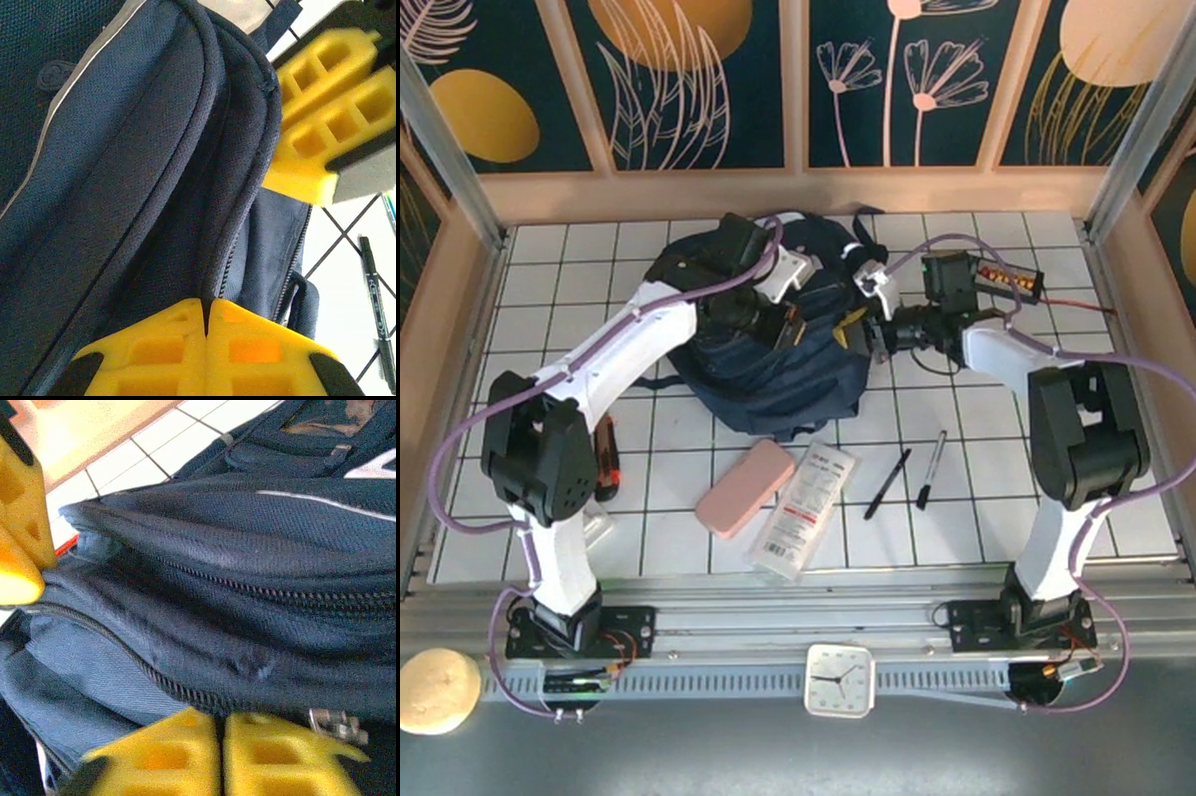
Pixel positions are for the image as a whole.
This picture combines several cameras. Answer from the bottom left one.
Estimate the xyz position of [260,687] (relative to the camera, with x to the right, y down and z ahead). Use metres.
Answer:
(0.014, 0.020, 0.074)

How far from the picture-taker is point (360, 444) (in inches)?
9.13

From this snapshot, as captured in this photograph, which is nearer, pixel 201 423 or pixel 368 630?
pixel 368 630

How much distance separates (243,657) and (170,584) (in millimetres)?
34

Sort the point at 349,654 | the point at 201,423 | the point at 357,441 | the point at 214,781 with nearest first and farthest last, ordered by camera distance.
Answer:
the point at 214,781 → the point at 349,654 → the point at 357,441 → the point at 201,423

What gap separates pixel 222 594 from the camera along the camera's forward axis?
0.291 ft

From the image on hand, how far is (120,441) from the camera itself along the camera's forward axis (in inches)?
24.28

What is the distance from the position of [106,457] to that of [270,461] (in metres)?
0.432

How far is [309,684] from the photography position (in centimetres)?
7.3

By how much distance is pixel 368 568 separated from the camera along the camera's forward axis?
74mm

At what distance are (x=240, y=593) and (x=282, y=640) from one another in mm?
16

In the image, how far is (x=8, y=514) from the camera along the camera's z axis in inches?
3.84

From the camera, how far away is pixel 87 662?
11.4 cm

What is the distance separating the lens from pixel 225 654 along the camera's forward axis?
7.7 cm

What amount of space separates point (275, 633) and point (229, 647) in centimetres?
1.4

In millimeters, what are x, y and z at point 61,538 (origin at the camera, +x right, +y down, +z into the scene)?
(-200, -88, 487)

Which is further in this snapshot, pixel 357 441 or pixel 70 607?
pixel 357 441
